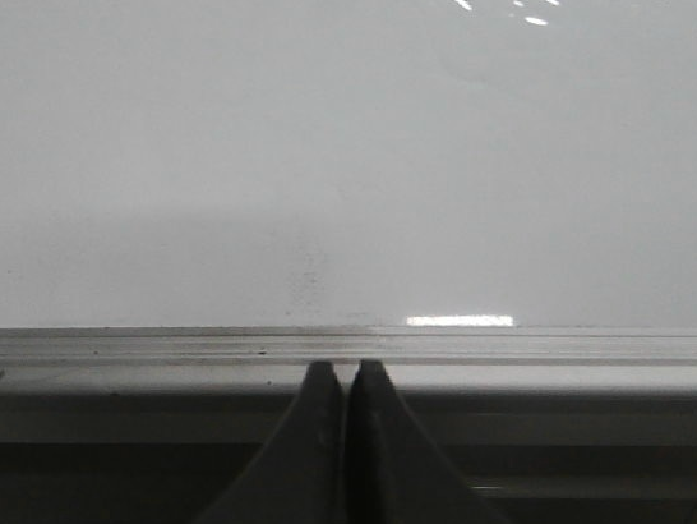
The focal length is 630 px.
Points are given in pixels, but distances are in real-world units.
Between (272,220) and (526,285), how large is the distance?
7.9cm

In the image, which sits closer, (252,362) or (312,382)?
(312,382)

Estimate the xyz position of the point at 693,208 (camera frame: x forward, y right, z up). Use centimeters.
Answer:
(18.7, 10.2, 1.6)

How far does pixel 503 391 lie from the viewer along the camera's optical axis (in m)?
0.184

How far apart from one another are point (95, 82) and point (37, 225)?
48mm

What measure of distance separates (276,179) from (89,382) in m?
0.082

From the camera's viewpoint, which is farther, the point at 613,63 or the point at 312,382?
the point at 613,63

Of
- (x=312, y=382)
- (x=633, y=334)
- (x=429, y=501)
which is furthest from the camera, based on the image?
(x=633, y=334)

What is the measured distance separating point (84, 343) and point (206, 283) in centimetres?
4.0

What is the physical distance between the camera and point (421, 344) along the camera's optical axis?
188 mm

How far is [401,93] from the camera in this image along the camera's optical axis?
0.193 metres

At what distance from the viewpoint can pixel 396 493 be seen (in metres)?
0.074

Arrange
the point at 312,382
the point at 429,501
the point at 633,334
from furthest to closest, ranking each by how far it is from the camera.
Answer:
the point at 633,334
the point at 312,382
the point at 429,501

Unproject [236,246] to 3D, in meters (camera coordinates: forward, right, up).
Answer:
(0.192, -0.034, 0.005)

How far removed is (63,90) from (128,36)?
0.087 feet

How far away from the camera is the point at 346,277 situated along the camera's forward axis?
0.625 feet

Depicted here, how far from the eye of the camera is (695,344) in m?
0.185

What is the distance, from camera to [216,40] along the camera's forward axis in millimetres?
195

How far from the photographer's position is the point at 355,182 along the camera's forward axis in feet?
0.629

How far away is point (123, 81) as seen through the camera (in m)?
0.196

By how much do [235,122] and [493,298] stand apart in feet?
0.313

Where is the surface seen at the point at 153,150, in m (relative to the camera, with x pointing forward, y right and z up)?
(0.194, -0.060, 0.035)
